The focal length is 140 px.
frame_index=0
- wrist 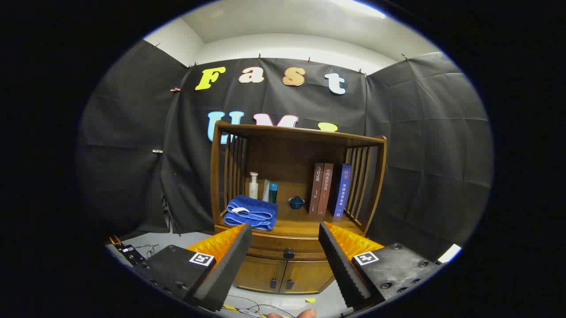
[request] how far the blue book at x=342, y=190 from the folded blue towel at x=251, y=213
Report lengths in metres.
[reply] 0.375 meters or so.
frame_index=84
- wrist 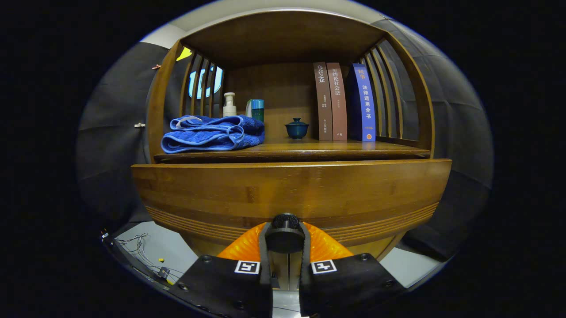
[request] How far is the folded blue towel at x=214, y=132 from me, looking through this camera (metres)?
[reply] About 0.203 meters from the camera.
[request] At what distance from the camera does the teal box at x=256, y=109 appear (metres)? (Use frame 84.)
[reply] About 0.377 meters from the camera.
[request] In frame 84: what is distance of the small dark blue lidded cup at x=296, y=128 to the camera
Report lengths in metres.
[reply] The small dark blue lidded cup at x=296, y=128 sits about 0.398 meters away.
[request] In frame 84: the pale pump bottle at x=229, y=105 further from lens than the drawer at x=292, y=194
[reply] yes
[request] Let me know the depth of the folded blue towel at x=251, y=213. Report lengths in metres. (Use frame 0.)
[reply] Approximately 0.471 meters.
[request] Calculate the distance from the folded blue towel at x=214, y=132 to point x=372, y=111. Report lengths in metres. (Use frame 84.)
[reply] About 0.367 meters.
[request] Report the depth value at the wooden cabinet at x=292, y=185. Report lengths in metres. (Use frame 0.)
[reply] Depth: 0.758 meters.
